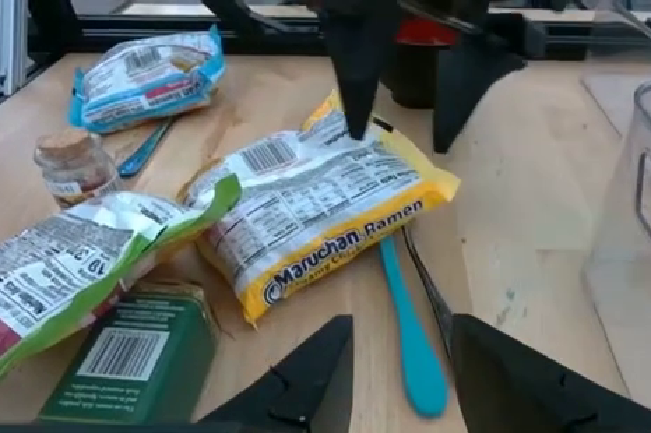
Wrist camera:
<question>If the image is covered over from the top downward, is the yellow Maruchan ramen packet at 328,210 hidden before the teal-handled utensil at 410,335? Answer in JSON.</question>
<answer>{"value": "yes"}</answer>
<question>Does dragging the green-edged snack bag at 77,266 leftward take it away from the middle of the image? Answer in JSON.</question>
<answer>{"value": "yes"}</answer>
